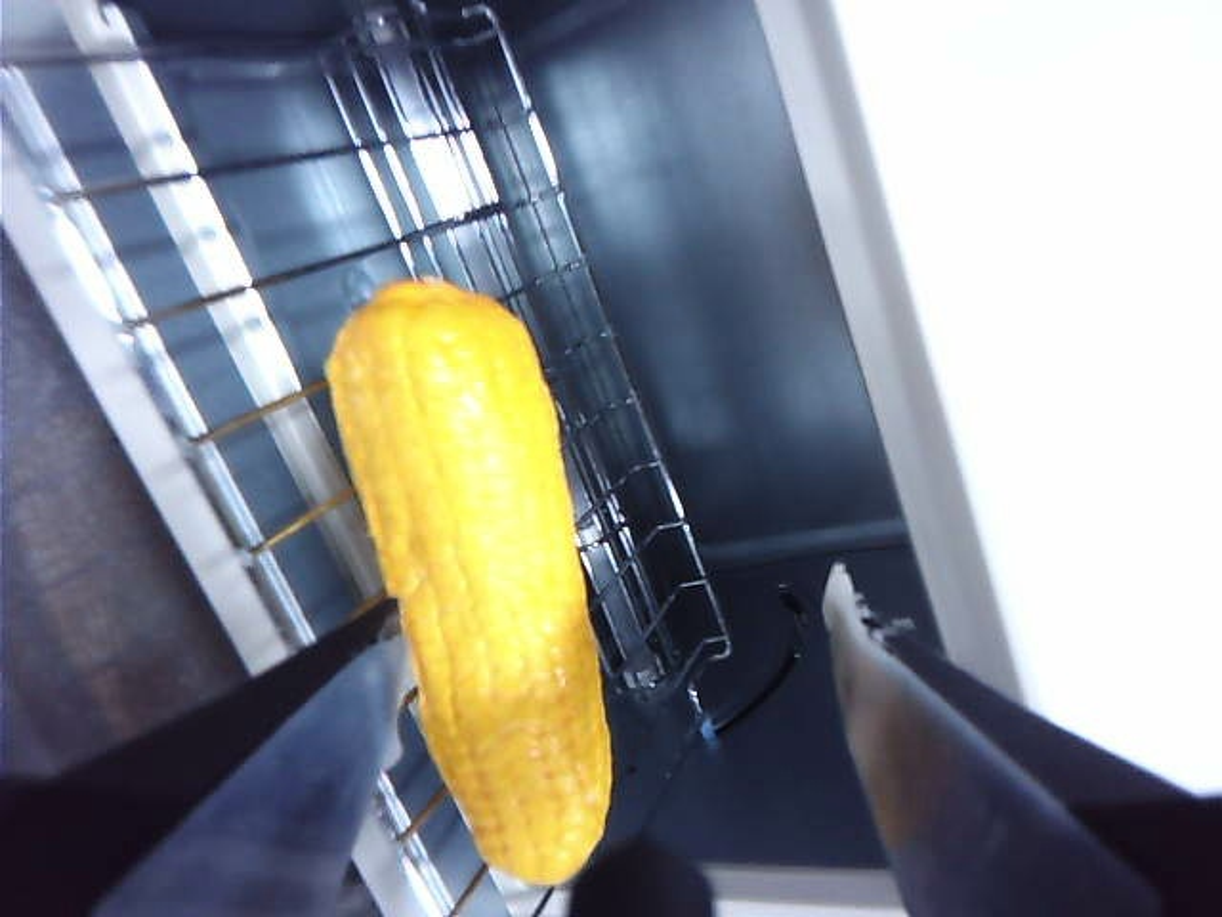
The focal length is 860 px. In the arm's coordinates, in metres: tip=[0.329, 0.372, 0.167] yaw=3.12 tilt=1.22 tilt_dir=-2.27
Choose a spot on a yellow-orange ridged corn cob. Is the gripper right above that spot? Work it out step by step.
Yellow-orange ridged corn cob: at (480, 575)
Where the gripper would land: (61, 699)
Offset right in the image: about 0.013 m
Offset up in the image: about 0.017 m
Image right, in the arm's axes = (cos(yaw), sin(yaw)) = (cos(3.12), sin(3.12)) = (-1.000, 0.022)
Image up, in the arm's axes = (-sin(yaw), cos(yaw)) = (-0.022, -1.000)
Move = offset right * image right + offset up * image up = 0.013 * (-1.000, 0.022) + 0.017 * (-0.022, -1.000) = (-0.013, -0.017) m
Goal = tip + move = (0.329, 0.372) + (-0.013, -0.017) = (0.316, 0.355) m
Distance to move = sqrt((-0.013)^2 + (-0.017)^2) = 0.021 m
Lined up (within 0.02 m)? 0.021 >= 0.02, so no
